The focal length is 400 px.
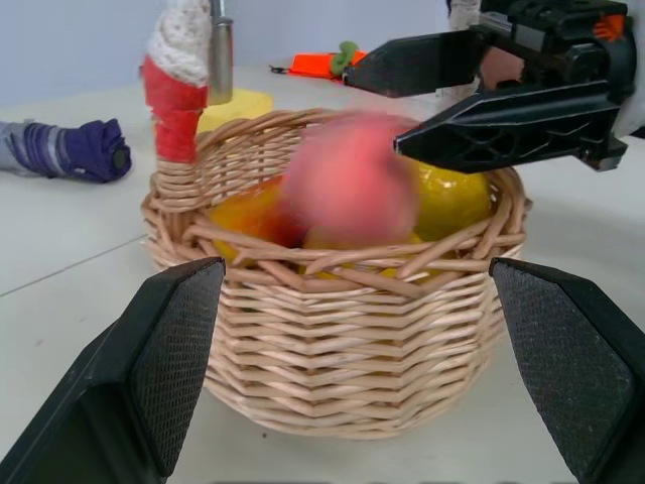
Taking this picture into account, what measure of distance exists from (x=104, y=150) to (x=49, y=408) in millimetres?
382

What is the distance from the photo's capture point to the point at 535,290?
0.083 meters

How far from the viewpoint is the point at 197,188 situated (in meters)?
0.162

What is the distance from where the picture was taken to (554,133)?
135mm

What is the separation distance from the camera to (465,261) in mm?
148

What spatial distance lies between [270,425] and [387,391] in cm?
5.7

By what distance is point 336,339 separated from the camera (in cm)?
15.4

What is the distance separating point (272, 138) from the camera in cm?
29.3

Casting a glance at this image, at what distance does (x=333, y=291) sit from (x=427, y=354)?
0.055 metres

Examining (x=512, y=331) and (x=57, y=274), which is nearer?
(x=512, y=331)

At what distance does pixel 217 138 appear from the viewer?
258 mm

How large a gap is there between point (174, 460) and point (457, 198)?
0.175m

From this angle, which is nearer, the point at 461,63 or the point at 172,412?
the point at 172,412

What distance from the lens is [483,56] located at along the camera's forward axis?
19.9cm

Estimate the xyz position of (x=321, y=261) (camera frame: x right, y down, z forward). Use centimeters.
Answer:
(0.0, 0.7, 14.0)

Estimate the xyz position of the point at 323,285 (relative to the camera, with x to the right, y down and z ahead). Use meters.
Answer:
(0.000, 0.015, 0.142)

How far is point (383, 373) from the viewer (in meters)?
0.167

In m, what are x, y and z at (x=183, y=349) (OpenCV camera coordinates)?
(-0.026, 0.020, 0.075)

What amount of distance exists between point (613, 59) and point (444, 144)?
0.069 m

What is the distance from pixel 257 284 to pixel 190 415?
7.4 centimetres

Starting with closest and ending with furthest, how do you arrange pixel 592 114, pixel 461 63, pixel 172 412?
1. pixel 172 412
2. pixel 592 114
3. pixel 461 63

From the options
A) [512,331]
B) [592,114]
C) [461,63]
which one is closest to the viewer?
[512,331]

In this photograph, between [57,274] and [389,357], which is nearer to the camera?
[389,357]
